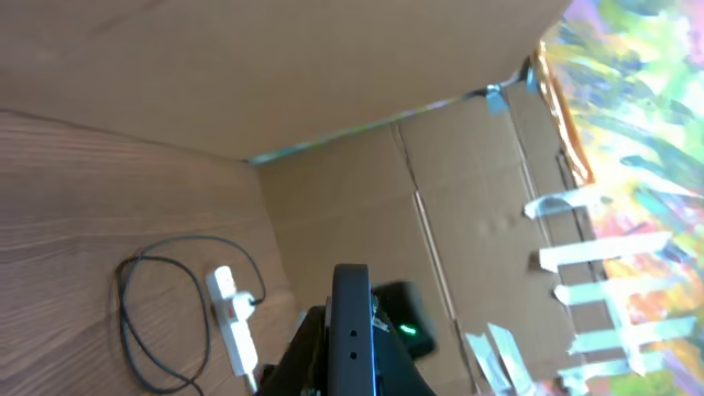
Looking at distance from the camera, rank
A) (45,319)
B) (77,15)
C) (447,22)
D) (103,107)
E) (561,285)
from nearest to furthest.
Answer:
1. (77,15)
2. (45,319)
3. (103,107)
4. (447,22)
5. (561,285)

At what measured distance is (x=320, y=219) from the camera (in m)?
1.053

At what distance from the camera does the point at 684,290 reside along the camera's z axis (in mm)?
923

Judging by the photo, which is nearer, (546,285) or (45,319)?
(45,319)

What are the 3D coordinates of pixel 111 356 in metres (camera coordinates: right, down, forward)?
(-0.299, 0.196, 0.438)

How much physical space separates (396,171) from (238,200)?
438mm

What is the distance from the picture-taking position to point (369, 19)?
45.6 centimetres

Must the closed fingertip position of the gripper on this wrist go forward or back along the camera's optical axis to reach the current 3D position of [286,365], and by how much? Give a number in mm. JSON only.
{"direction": "back", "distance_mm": 32}

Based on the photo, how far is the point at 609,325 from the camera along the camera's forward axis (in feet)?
3.096

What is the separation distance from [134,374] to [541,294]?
0.944 metres

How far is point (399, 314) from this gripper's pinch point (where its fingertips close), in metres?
0.230

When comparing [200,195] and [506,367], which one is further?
[506,367]

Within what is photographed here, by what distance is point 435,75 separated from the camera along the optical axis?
74.8 cm

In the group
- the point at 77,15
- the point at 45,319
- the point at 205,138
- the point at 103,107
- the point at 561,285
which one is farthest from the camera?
the point at 561,285

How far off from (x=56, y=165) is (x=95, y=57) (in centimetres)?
16.6

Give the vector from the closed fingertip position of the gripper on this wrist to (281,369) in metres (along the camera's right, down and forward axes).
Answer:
(-0.012, -0.004, -0.033)

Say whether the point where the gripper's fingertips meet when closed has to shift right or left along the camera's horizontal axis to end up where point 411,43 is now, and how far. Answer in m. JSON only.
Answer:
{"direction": "right", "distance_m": 0.094}

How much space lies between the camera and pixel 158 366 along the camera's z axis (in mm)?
504

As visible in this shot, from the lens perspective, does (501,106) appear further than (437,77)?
Yes

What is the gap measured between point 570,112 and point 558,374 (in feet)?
2.328

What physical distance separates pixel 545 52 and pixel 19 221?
1.137 meters

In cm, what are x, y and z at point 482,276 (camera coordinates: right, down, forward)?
(35.8, 21.6, 98.8)

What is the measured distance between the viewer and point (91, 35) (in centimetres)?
33.6

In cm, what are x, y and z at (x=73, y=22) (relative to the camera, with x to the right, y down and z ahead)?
(-24.8, -15.6, 31.4)

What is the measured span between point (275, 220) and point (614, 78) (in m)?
1.012

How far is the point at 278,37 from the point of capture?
441 mm

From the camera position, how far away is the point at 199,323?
619mm
